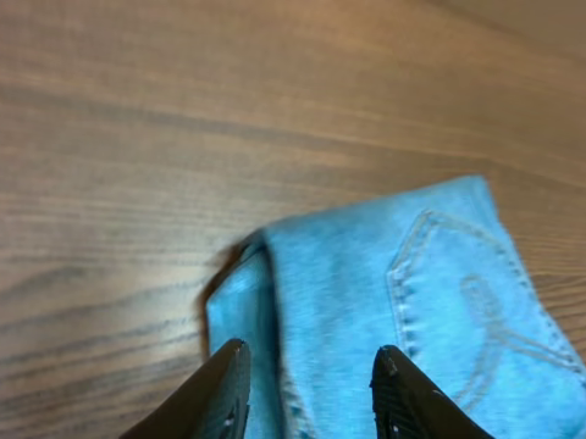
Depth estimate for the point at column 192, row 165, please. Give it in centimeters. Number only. 24
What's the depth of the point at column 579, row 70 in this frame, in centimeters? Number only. 44
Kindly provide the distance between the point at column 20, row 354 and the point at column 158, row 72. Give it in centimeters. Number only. 17
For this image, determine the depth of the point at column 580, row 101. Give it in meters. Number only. 0.43
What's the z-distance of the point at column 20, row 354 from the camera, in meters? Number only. 0.18
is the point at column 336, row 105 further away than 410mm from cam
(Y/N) N.
